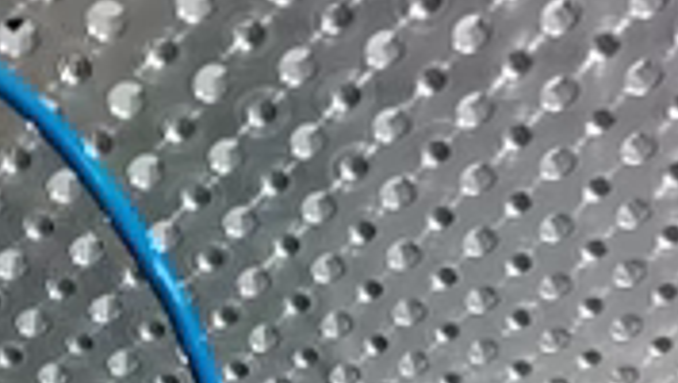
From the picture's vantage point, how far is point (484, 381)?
0.337m

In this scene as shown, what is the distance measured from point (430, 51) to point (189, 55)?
5.6cm

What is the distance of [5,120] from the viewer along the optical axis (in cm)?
26.7

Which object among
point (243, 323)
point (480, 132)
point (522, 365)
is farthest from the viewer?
point (522, 365)

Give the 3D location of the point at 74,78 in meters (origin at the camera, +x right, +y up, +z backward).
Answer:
(-0.061, 0.026, -0.265)

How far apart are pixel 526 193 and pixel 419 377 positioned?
6.5 cm

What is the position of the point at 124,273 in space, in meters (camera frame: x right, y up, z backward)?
(-0.056, -0.021, -0.297)

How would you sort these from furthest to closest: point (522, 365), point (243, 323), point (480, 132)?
point (522, 365) → point (243, 323) → point (480, 132)

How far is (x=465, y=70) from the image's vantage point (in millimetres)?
278

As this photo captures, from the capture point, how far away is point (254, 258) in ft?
0.983

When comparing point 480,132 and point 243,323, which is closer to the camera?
point 480,132

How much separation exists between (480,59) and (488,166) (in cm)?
3.1

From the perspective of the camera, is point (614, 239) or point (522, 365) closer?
point (614, 239)

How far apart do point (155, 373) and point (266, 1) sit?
113 mm

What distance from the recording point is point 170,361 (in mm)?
316

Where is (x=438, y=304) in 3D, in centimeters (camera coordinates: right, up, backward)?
(2.7, -3.1, -31.7)

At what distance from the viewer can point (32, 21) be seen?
25.5 centimetres

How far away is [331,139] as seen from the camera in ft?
0.929

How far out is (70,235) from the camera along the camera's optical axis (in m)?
0.287

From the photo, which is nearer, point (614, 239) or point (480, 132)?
point (480, 132)

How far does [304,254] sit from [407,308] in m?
0.038

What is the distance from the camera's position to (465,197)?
29.8 cm

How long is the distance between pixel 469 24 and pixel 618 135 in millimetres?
50
